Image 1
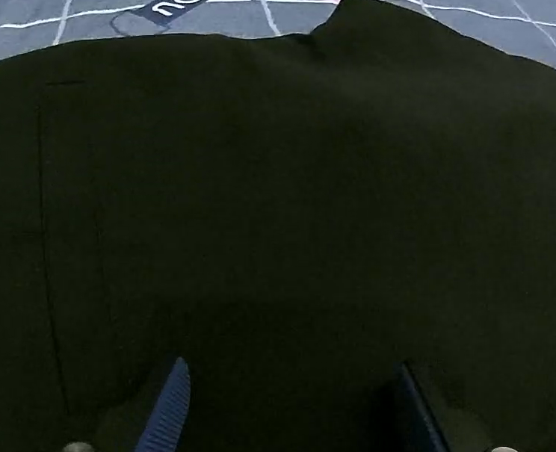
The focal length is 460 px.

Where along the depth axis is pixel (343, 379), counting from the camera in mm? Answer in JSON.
{"value_mm": 115}

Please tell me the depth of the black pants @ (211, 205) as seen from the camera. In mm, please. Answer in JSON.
{"value_mm": 133}

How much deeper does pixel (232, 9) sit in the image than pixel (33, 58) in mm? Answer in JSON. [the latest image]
{"value_mm": 107}

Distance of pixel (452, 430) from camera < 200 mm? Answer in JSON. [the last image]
{"value": true}

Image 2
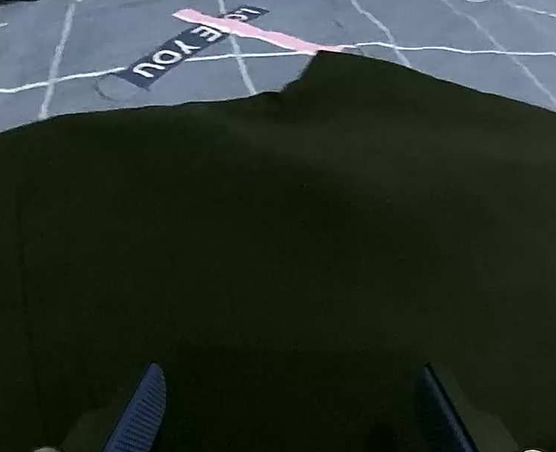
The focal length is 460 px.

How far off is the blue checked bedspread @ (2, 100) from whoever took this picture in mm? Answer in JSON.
{"value_mm": 241}

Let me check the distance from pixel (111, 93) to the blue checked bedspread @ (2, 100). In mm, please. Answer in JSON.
{"value_mm": 73}

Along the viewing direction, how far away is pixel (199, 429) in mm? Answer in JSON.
{"value_mm": 118}

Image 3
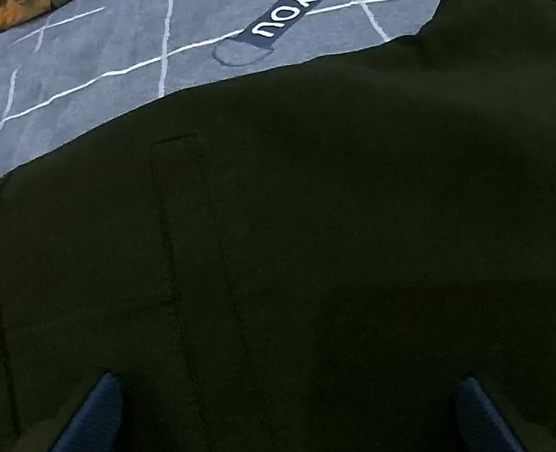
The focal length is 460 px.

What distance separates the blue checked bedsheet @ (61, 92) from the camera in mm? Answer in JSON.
{"value_mm": 263}

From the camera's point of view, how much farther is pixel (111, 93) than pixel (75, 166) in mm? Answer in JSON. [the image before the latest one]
{"value_mm": 95}

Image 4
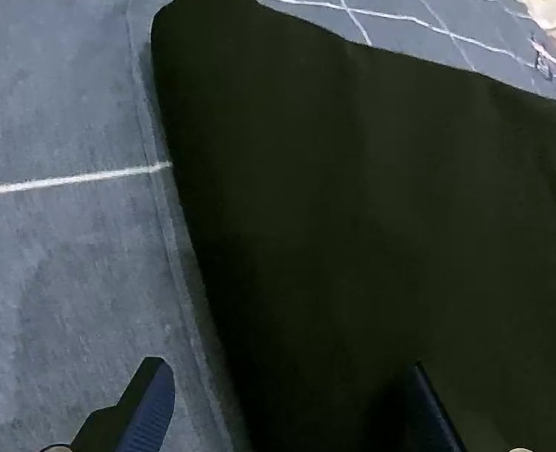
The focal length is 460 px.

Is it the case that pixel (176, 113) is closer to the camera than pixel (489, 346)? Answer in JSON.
{"value": false}

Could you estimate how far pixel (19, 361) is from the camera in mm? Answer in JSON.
{"value_mm": 115}

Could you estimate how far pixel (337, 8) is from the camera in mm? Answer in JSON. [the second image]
{"value_mm": 360}

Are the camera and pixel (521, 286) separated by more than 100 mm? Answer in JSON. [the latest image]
{"value": true}

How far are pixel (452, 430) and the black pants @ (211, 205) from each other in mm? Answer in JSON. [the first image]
{"value_mm": 89}

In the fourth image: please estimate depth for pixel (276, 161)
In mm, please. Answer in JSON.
{"value_mm": 151}

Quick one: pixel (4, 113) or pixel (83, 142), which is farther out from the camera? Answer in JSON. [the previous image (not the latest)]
{"value": "pixel (4, 113)"}

